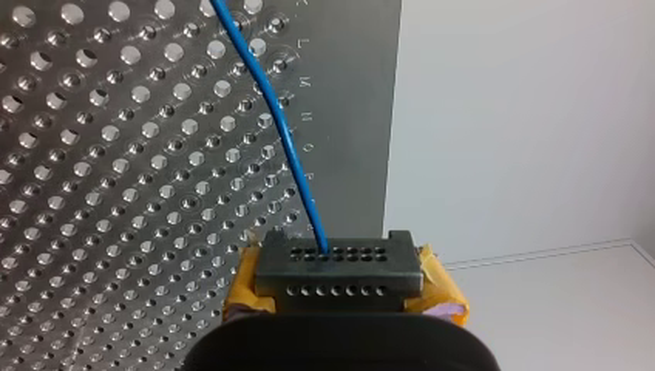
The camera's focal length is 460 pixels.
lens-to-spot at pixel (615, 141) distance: 1.171 m
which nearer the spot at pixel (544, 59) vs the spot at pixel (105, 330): The spot at pixel (105, 330)
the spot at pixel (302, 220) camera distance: 0.297 m
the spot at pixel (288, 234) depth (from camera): 0.303 m
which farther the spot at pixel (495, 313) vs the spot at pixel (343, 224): The spot at pixel (495, 313)
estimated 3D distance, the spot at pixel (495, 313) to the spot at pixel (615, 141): 0.527 m
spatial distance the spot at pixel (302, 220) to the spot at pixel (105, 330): 0.162 m
